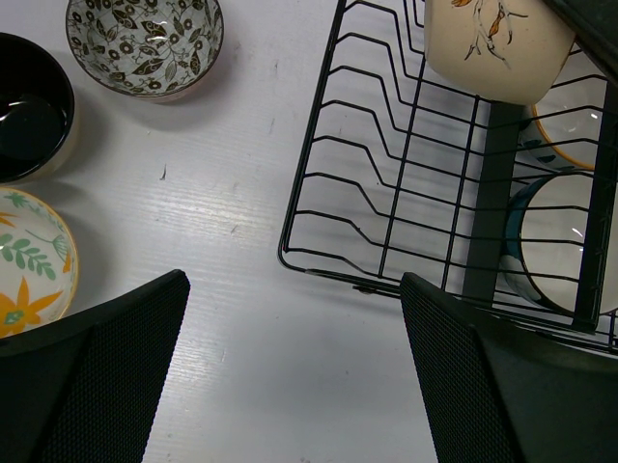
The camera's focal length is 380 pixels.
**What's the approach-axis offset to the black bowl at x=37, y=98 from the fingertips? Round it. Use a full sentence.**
Projected onto the approach axis, the distance from the fingertips to the black bowl at x=37, y=98 comes to 0.21 m.

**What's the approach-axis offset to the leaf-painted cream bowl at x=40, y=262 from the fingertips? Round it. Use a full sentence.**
Projected onto the approach axis, the distance from the fingertips to the leaf-painted cream bowl at x=40, y=262 comes to 0.09 m.

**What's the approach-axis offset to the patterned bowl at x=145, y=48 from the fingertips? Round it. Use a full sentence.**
Projected onto the approach axis, the distance from the fingertips to the patterned bowl at x=145, y=48 comes to 0.26 m.

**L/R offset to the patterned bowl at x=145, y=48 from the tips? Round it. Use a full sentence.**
Taken left-right from the claw, the patterned bowl at x=145, y=48 is located 0.14 m to the left.

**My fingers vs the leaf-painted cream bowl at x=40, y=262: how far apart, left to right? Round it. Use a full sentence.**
The sideways correction needed to align the end effector with the leaf-painted cream bowl at x=40, y=262 is 0.22 m to the left.

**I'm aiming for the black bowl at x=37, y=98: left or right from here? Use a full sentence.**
To reach the black bowl at x=37, y=98, the hand has to go left.

